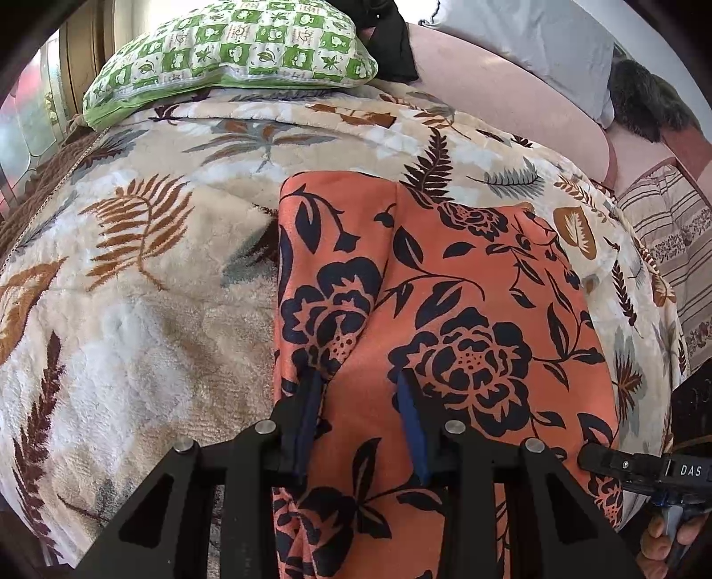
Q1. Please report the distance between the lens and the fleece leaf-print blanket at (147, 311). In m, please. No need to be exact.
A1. 0.13

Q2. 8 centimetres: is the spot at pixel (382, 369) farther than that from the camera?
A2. Yes

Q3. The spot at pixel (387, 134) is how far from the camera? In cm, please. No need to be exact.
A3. 29

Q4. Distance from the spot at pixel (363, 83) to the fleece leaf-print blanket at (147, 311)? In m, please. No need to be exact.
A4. 0.43

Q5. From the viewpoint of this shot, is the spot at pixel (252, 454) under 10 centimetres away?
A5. Yes

